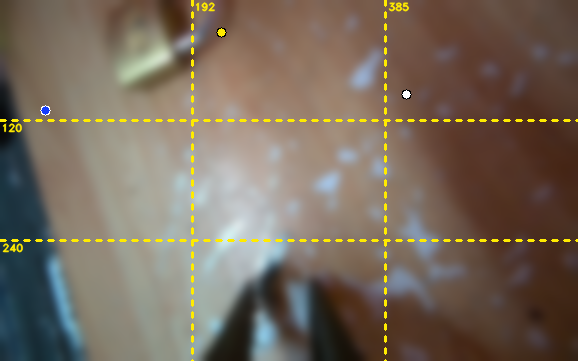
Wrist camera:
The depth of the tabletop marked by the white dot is 93 millimetres.
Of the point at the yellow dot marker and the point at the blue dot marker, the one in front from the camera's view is the point at the yellow dot marker.
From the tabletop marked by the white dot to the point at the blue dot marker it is 251 millimetres.
